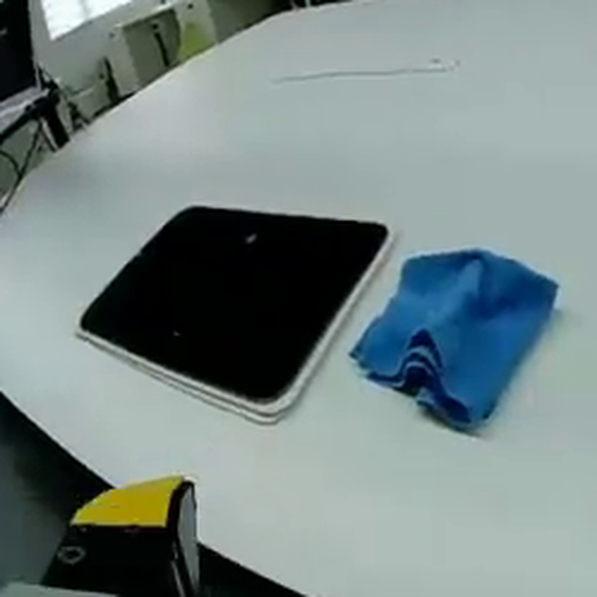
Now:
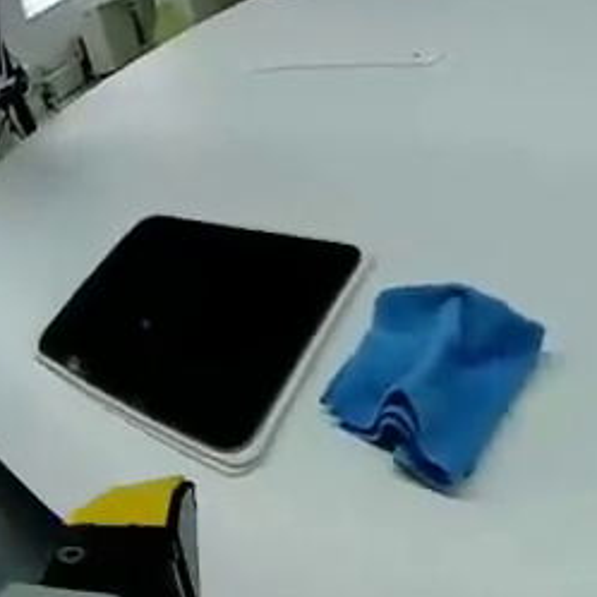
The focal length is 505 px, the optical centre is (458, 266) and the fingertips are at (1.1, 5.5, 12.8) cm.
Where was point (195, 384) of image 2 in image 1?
[230, 349]
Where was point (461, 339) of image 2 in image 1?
[480, 294]
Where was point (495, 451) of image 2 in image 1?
[512, 395]
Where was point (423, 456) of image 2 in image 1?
[445, 394]
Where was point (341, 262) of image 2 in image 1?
[370, 239]
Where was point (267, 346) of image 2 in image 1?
[299, 313]
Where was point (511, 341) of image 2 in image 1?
[525, 294]
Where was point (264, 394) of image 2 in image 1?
[297, 353]
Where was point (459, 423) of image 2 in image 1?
[478, 366]
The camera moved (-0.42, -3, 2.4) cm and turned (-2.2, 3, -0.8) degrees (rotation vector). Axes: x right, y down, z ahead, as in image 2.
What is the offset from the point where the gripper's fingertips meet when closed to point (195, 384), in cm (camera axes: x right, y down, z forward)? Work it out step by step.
Match in image 1: (230, 349)
Lens distortion: too large to triangulate
Depth by eye ≈ 24.9 cm
Right of the camera ≈ -14.7 cm
Down from the camera ≈ 6.6 cm
From the fingertips = (right, down, depth) - fingertips = (-14.7, 6.6, 24.9) - (1.1, 5.5, 12.8) = (-15.8, 1.1, 12.1) cm
If I closed now, would that point be between the fingertips? no
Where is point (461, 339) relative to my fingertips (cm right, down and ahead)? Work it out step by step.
Match in image 1: (480, 294)
Lens distortion: small
Corrected for the turn = (480, 294) rotated by (2.2, -3, 0.8) degrees = (453, 275)
Parallax in y = 275 - 339 = -64 px
Pixels from centre = 275 - 266 = 9 px
Depth = (focal length * move down - pixels from centre * move ahead) / parallax = (505 * (-3) - 9 * 2.4) / (-64) = (-1515 - 21.6) / (-64) = -1536.6 / (-64) = 24.0 cm
Right of the camera = (x - centre x) * depth / focal length = (461 - 458) * 24.0 / 505 = 0.1 cm
Down from the camera = (y - centre y) * depth / focal length = (339 - 266) * 24.0 / 505 = 3.5 cm
From the fingertips = (right, down, depth) - fingertips = (0.1, 3.5, 24.0) - (1.1, 5.5, 12.8) = (-1.0, -2.0, 11.2) cm
If I closed now, would that point be between the fingertips? no
